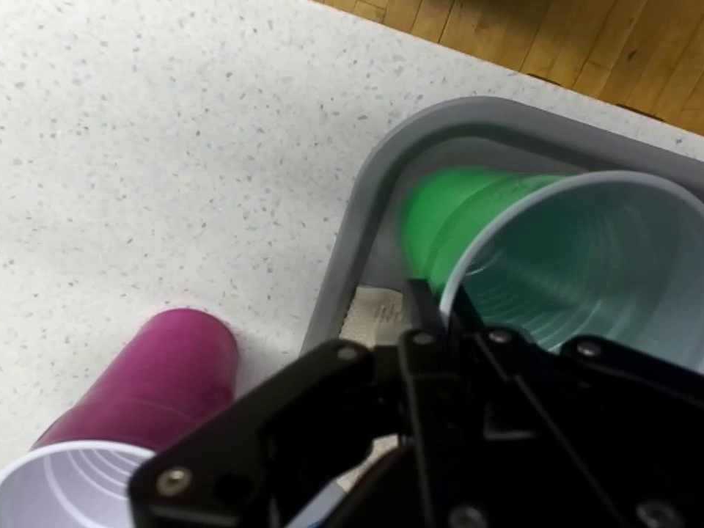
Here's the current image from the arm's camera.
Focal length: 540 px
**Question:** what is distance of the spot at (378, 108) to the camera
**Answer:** 0.255 metres

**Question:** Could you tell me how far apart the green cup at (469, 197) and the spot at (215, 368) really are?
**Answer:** 0.142 metres

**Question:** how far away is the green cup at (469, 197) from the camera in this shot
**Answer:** 0.187 metres

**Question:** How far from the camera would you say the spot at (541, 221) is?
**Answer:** 0.239 metres

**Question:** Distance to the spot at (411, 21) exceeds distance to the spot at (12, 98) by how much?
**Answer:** 0.766 metres

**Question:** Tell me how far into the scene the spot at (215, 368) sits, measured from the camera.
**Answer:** 0.250 metres

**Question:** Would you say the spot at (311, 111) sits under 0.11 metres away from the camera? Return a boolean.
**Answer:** False

